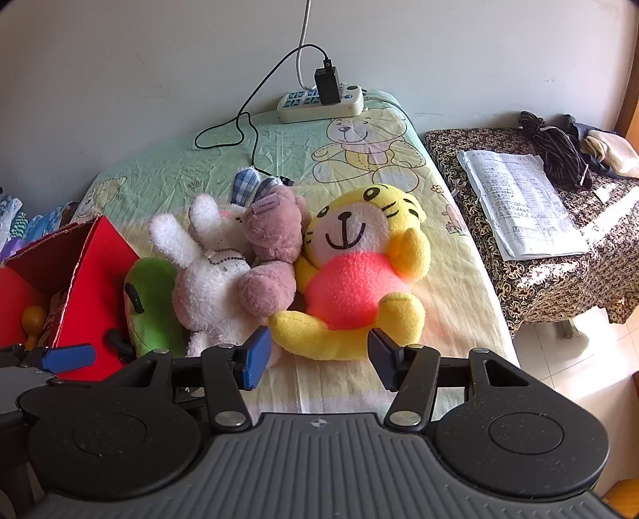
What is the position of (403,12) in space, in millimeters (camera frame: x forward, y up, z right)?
(436, 505, 170)

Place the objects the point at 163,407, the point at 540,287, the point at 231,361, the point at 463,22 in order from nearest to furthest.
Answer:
the point at 163,407 → the point at 231,361 → the point at 540,287 → the point at 463,22

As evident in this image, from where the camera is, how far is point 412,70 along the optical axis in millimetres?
548

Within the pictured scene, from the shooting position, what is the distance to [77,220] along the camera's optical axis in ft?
1.685

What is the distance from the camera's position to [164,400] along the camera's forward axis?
58 mm

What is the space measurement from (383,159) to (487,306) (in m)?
0.270

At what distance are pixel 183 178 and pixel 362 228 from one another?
1.323 ft

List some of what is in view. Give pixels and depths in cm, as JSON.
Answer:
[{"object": "white rabbit", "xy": [208, 280], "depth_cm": 22.7}, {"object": "power strip", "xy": [322, 104], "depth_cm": 51.0}, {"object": "pink belly", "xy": [352, 272], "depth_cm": 24.3}, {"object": "red cardboard box", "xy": [92, 288], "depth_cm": 23.7}, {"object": "patterned side table", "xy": [559, 272], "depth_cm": 39.9}, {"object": "mauve bear", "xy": [272, 248], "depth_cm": 24.5}]

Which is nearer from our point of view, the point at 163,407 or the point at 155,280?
the point at 163,407

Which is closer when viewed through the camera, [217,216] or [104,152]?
[217,216]

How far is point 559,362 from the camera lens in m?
0.837

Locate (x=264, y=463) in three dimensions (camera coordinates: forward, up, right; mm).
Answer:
(44, -37, -10)

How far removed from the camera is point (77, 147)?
1.847 ft

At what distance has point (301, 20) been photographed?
1.466 feet

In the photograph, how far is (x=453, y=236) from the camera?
1.081ft

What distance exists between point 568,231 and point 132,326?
704 millimetres

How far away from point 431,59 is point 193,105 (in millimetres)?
545

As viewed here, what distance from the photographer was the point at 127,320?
255 mm
